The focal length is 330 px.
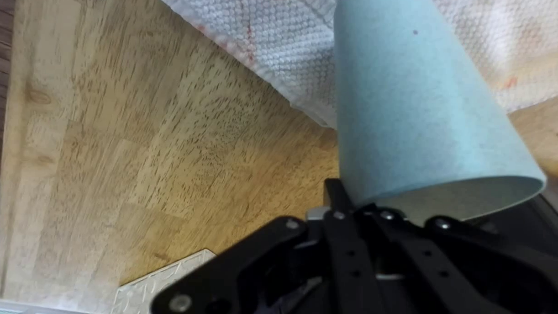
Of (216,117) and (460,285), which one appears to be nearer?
(460,285)

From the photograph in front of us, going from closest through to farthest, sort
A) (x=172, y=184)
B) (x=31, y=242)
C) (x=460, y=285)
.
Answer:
(x=460, y=285) → (x=172, y=184) → (x=31, y=242)

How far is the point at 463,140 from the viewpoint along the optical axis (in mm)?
113

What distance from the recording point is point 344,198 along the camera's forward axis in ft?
0.472

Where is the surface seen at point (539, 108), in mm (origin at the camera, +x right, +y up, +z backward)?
(232, 43, -295)

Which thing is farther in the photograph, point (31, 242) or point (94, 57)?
point (31, 242)

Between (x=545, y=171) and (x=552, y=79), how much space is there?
134 mm

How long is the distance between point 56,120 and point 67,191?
9.0 centimetres

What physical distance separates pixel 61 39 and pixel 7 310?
0.452 metres

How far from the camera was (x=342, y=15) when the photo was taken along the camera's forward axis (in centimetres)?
18.0

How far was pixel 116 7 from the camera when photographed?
221mm

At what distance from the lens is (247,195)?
14.09 inches

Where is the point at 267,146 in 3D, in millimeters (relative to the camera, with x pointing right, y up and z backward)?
(-10, 10, -313)

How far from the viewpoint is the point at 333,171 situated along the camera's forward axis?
34.1 cm

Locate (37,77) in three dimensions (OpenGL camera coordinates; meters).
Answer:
(-0.178, 0.059, -0.252)

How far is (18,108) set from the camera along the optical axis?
0.269 metres

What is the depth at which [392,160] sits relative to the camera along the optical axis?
0.396ft

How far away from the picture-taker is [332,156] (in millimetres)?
327

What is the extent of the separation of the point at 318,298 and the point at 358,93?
9.1cm

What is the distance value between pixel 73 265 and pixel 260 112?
0.332m

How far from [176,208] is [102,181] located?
77mm

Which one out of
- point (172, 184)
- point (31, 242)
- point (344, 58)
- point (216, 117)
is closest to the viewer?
point (344, 58)

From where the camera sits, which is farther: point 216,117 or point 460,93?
point 216,117
